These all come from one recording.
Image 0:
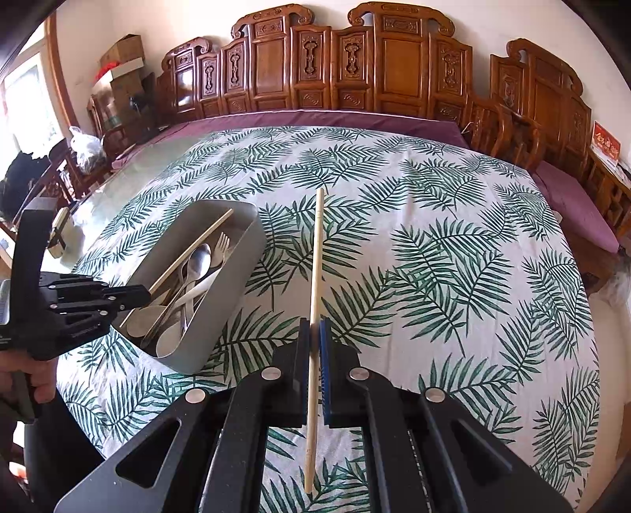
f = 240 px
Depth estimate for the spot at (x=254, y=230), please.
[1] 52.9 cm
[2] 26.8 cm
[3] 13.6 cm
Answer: [2]
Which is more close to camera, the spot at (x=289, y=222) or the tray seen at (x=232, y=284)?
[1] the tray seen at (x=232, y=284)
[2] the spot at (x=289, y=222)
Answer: [1]
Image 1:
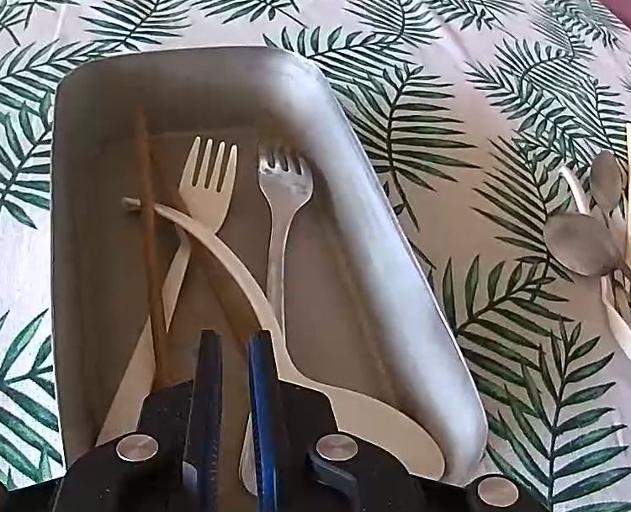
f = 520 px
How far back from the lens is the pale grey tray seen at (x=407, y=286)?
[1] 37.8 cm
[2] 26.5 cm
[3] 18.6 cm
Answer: [3]
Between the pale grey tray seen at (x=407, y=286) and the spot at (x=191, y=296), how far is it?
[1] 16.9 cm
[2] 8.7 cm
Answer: [2]
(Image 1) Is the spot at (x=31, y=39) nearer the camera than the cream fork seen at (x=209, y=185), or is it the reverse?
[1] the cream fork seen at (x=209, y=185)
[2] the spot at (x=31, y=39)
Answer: [1]
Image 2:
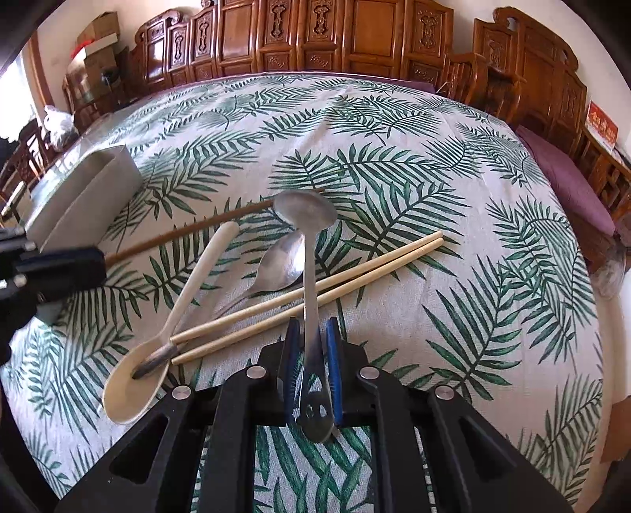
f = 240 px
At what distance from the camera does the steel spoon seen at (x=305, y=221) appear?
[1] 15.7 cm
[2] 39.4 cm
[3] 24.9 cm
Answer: [1]
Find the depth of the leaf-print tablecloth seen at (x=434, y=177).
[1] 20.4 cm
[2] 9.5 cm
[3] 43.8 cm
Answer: [1]
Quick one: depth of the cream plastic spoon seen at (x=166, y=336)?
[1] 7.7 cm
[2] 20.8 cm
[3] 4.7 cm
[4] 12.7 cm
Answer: [4]
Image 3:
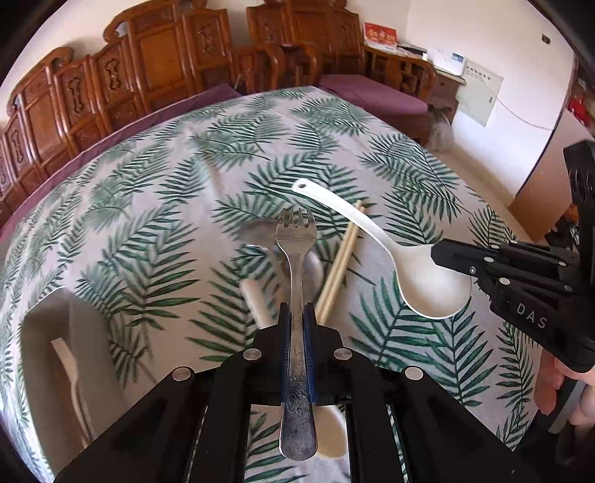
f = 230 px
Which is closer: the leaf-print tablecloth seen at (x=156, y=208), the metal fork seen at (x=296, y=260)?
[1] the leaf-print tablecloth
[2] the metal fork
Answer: [2]
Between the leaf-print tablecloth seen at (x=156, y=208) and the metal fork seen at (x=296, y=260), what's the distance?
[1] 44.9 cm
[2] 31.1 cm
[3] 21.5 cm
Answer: [3]
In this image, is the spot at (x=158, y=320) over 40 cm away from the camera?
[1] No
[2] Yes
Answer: [1]
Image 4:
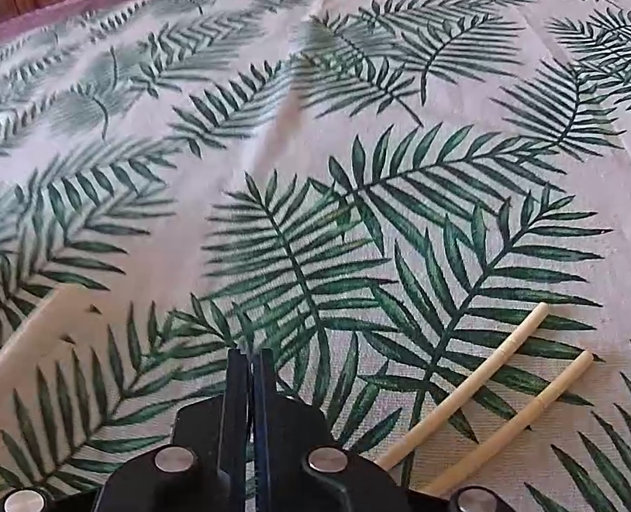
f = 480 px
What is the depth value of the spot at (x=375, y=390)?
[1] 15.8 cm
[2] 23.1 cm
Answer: [1]
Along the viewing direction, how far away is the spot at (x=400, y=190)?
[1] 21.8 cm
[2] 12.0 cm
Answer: [1]
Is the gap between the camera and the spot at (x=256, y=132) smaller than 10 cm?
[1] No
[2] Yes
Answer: [1]
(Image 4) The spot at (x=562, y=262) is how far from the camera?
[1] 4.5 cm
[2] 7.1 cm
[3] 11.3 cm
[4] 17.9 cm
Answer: [4]
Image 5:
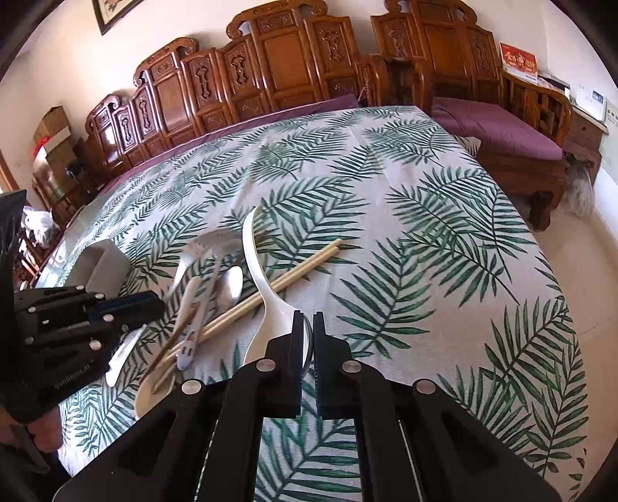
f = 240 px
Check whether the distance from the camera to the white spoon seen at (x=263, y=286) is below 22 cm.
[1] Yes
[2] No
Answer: [1]
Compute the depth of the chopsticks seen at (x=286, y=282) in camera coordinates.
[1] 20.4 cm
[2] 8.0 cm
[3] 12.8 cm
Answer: [1]
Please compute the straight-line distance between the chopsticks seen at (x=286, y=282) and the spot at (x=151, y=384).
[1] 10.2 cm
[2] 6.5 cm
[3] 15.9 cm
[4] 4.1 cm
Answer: [3]
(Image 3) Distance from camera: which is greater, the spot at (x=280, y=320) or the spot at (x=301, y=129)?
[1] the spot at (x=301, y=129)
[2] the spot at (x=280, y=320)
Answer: [1]
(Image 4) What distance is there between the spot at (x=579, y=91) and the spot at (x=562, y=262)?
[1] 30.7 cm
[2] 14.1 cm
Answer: [2]
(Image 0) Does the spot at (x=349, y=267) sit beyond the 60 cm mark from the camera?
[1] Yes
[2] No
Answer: [2]
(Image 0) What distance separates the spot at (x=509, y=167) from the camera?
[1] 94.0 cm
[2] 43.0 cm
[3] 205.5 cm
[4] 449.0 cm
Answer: [2]
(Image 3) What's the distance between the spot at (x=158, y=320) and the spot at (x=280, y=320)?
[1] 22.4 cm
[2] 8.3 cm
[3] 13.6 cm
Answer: [3]
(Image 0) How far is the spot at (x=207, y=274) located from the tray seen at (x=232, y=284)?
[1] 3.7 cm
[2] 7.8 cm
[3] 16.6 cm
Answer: [1]
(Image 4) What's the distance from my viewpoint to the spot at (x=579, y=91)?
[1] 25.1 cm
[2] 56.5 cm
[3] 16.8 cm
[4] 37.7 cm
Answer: [1]
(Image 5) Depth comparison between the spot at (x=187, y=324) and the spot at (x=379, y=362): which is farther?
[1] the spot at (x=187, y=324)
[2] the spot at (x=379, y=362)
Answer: [1]
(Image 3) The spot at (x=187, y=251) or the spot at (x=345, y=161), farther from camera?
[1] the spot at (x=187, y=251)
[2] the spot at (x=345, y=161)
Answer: [2]
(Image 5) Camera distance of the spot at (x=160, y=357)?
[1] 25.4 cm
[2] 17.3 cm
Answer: [2]
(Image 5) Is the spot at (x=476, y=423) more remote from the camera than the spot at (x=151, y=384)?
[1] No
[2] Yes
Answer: [1]
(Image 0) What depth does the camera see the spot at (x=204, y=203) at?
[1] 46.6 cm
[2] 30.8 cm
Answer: [2]
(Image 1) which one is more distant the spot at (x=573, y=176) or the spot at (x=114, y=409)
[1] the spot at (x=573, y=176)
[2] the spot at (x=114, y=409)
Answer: [1]
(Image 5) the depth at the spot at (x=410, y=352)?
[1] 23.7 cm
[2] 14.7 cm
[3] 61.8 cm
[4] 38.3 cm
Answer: [2]
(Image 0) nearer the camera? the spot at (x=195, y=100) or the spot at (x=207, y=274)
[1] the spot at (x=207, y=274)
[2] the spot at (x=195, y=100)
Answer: [1]
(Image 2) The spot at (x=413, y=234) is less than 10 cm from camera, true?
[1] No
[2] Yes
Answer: [1]
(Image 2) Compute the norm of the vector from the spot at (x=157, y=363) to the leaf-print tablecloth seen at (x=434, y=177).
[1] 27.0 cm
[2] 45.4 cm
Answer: [1]
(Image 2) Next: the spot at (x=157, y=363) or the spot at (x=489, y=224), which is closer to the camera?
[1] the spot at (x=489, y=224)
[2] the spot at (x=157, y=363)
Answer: [2]
